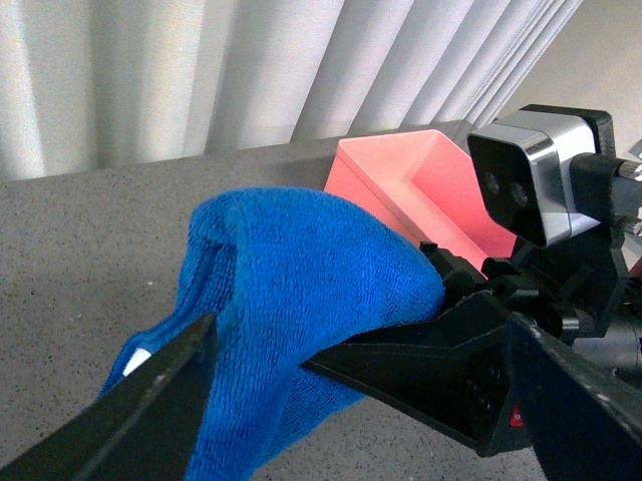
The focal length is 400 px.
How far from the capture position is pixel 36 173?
45.1 cm

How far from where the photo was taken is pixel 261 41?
20.82 inches

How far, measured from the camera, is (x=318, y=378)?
15.4cm

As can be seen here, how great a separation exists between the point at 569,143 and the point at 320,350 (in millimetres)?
111

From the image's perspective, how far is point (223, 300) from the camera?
0.137 meters

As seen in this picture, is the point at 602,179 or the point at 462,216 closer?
the point at 602,179

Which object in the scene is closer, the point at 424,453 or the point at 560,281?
the point at 560,281

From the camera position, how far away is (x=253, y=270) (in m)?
0.131

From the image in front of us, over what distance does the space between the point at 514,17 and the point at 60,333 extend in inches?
41.80

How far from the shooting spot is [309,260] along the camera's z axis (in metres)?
0.141

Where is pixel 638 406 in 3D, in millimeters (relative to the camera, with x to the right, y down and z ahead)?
(56, 28, 69)

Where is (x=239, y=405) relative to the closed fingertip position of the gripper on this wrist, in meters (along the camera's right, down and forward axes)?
(-0.034, 0.028, 0.021)

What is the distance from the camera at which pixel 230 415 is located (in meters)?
0.121

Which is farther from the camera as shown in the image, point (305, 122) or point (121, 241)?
point (305, 122)

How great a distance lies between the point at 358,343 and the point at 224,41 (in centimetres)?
45.4

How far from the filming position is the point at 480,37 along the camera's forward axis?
0.847 metres

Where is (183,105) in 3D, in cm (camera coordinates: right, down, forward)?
(-17.1, -17.6, 49.7)

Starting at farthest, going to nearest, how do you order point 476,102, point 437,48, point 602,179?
point 476,102 > point 437,48 > point 602,179

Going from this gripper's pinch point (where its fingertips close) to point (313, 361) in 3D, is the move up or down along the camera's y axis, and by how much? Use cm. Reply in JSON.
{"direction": "down", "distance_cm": 2.0}

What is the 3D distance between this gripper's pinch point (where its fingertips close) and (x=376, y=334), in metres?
0.061

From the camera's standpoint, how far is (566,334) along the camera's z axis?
15.0 centimetres

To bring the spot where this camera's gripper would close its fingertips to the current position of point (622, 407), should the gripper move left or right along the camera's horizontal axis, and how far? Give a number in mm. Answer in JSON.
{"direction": "right", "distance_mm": 44}

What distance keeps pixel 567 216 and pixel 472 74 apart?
1006 mm

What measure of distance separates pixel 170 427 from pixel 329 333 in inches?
2.91

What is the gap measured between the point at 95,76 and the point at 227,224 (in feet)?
1.404

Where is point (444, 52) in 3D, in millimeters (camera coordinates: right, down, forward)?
(274, -427, 874)

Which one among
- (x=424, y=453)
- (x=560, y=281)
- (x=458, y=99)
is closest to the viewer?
(x=560, y=281)
